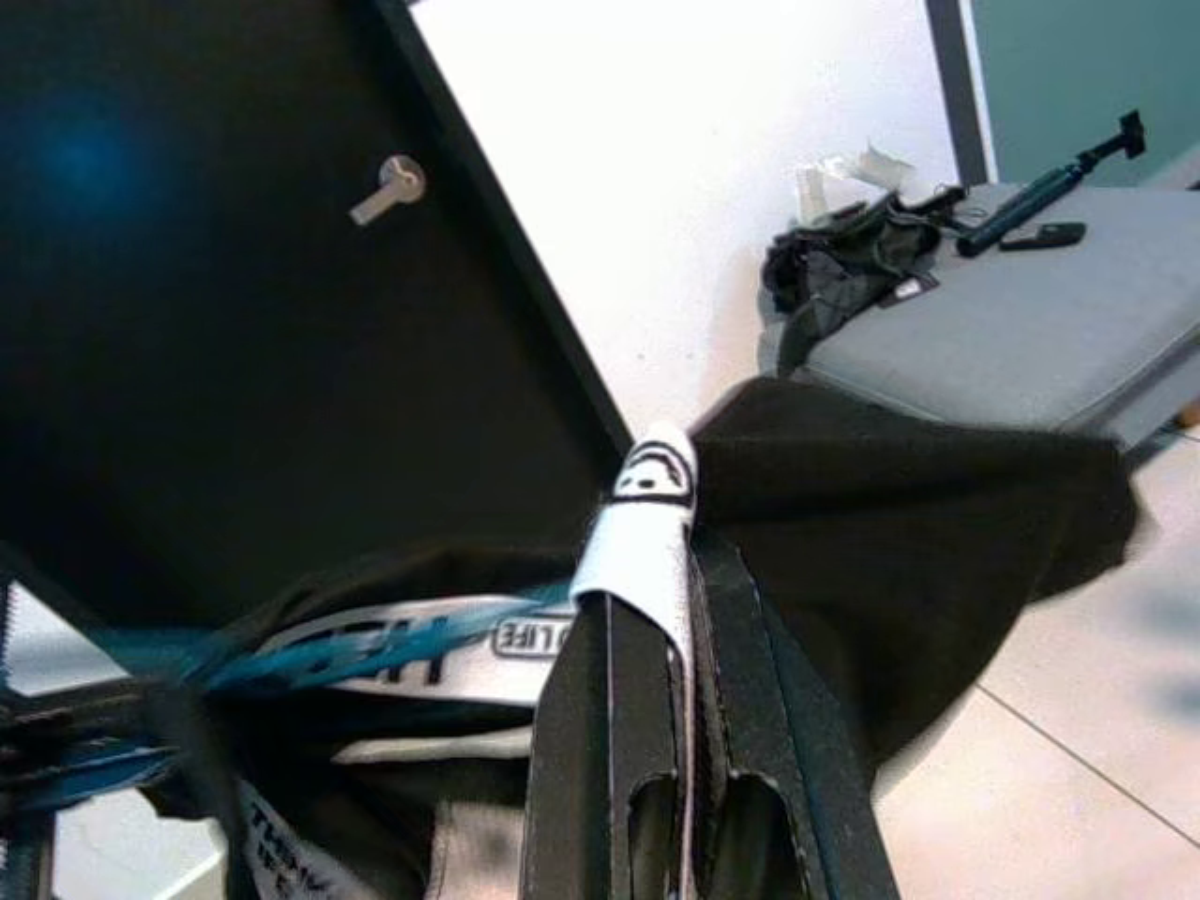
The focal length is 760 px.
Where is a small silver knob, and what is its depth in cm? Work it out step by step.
Location: (390, 184)
Edge pixels: (376, 218), (415, 162)
Apparent size = √((415 - 376)² + (218 - 162)²) = 68 px
Real size ≈ 9.6 cm
Depth = focal length · real size / apparent size = 760 · 9.6 / 68 = 107.3 cm
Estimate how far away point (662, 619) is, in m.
0.082
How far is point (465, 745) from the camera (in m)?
0.137
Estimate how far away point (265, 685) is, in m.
0.146
